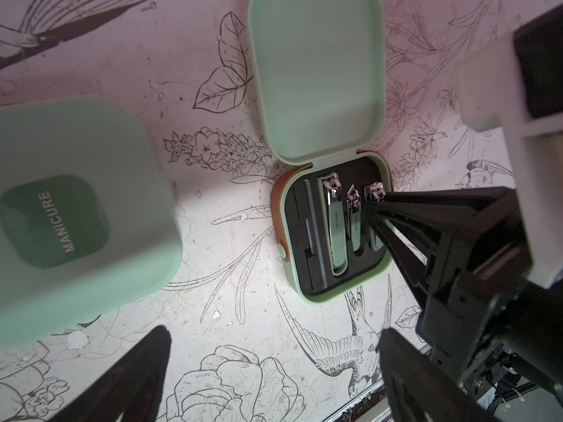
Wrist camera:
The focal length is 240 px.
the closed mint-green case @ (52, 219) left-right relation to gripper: left
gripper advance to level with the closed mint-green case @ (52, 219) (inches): 1.6
